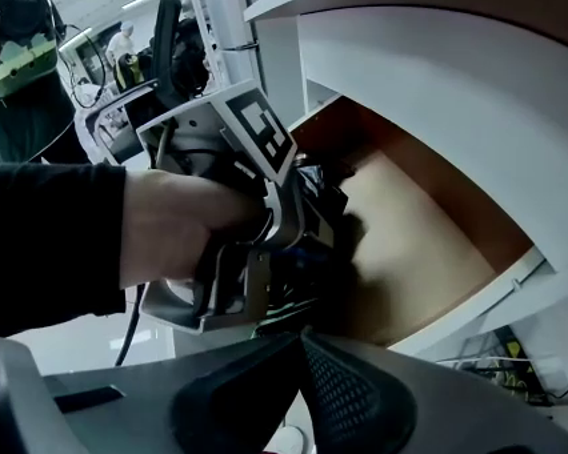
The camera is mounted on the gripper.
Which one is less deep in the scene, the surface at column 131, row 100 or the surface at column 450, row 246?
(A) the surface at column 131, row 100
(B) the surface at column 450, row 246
B

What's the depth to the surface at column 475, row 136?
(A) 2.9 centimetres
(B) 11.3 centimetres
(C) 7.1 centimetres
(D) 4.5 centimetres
C

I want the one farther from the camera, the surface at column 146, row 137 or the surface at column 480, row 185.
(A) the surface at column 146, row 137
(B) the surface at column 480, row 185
A

